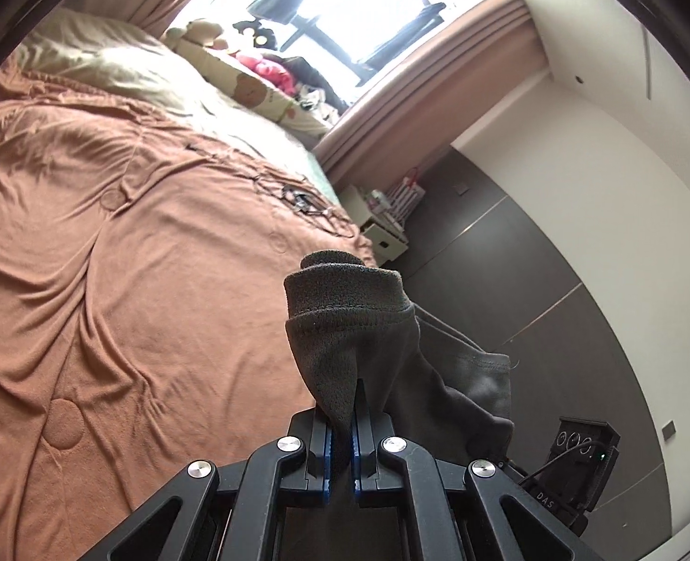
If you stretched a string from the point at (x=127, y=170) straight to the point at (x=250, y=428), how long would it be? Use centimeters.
50.9 cm.
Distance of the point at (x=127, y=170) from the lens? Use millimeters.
409 mm.
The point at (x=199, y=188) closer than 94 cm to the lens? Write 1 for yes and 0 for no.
1
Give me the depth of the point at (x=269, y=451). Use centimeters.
7.1 cm.
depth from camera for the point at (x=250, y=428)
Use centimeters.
30.8 cm.
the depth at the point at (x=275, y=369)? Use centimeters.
40.8 cm.
